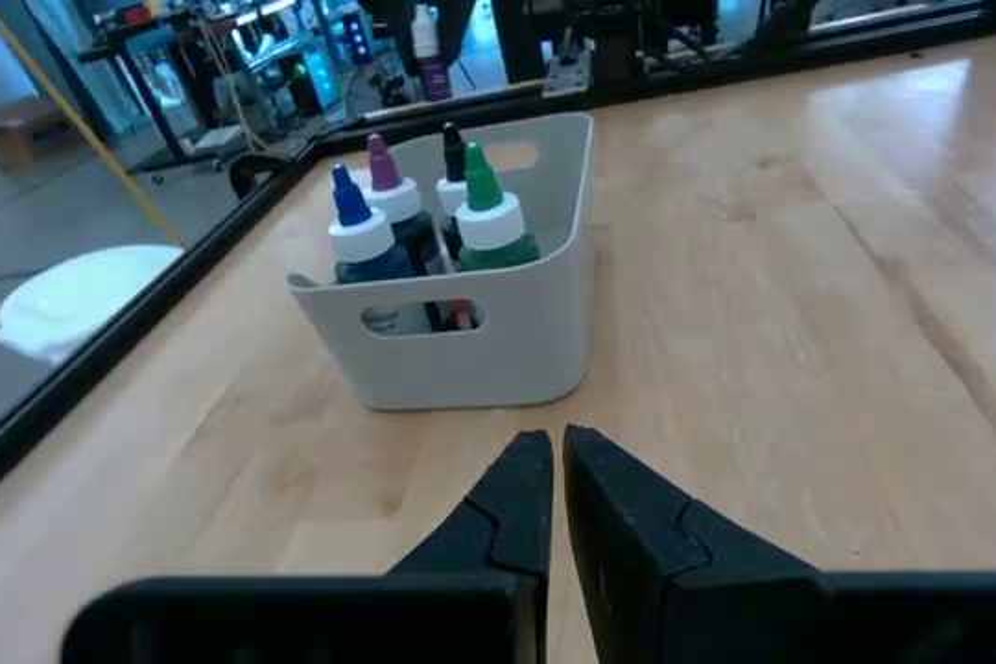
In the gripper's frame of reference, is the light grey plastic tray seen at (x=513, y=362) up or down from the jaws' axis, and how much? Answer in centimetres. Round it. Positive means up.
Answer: -5
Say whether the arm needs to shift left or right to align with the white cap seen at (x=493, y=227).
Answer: left
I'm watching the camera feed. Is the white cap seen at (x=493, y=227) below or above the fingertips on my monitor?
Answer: above
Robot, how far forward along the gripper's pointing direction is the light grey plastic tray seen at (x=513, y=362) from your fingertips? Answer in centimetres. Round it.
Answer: 16
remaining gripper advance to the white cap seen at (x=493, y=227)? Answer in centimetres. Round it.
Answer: 14
